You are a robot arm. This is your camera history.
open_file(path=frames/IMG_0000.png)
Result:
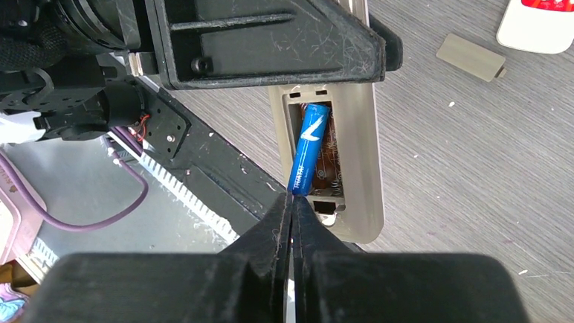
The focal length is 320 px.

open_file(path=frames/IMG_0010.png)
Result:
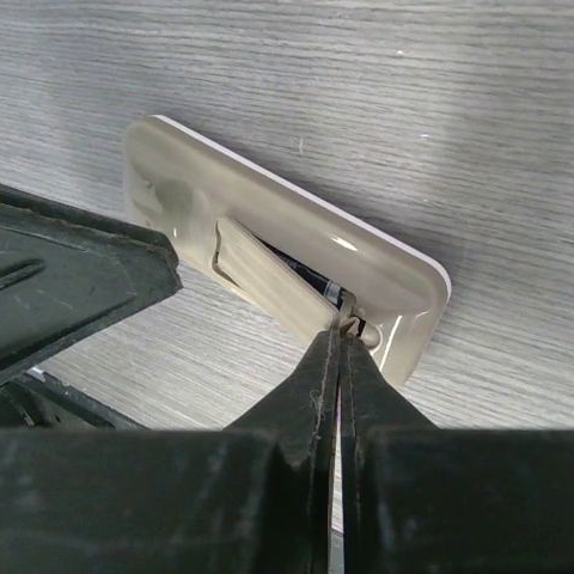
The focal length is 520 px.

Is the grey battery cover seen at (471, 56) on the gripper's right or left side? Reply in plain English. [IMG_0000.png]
Right, that's it.
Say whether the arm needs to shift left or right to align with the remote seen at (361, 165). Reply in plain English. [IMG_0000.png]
Right.
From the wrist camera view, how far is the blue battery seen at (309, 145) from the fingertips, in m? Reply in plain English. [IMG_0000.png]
Roughly 0.028 m.
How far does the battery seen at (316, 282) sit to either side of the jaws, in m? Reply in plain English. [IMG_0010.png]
I'd say 0.008 m left.
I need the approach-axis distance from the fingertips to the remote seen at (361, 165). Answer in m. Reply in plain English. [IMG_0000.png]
It's 0.007 m.
